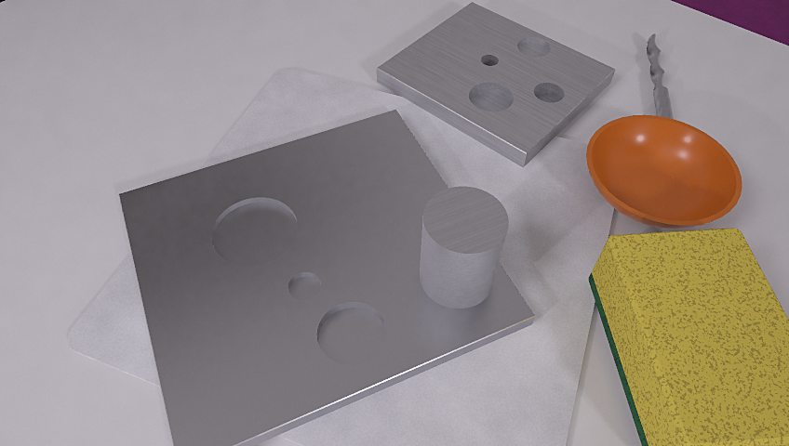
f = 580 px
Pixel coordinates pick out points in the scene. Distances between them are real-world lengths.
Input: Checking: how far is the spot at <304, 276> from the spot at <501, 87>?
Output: Around 196 millimetres
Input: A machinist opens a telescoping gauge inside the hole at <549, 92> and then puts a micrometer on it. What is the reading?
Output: Around 21 millimetres
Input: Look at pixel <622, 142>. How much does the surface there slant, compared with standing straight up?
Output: Around 40 deg
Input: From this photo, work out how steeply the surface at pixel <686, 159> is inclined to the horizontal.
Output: Around 46 deg
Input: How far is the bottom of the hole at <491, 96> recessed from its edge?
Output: Around 10 millimetres
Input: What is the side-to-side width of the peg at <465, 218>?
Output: Around 40 millimetres
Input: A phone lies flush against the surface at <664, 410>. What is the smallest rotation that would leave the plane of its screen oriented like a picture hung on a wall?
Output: Around 1 deg
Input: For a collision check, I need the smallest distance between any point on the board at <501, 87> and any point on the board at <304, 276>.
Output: Around 20 millimetres
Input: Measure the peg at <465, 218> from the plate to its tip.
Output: Around 50 millimetres
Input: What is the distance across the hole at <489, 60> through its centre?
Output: Around 13 millimetres
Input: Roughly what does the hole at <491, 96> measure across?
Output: Around 30 millimetres
